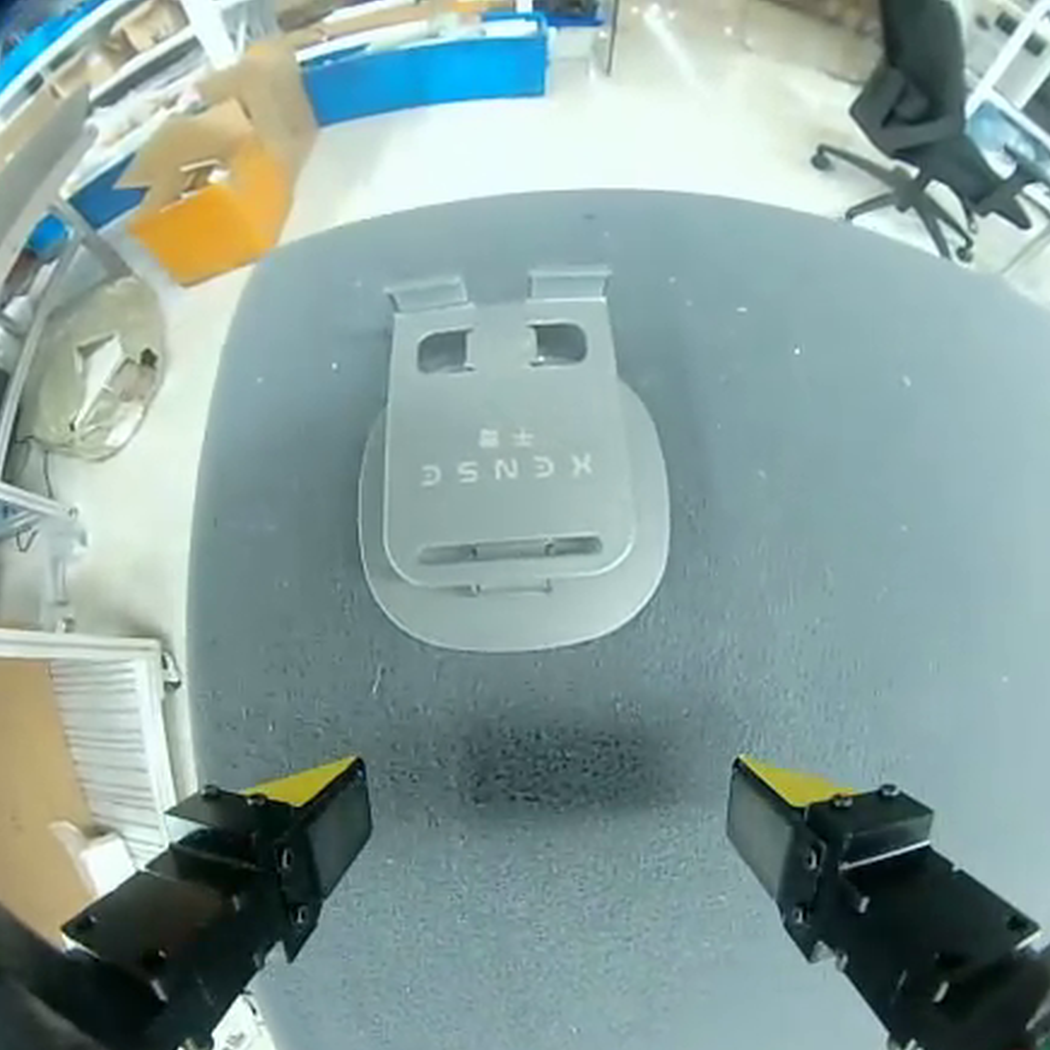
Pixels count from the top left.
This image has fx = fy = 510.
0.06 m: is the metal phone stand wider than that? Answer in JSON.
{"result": true}
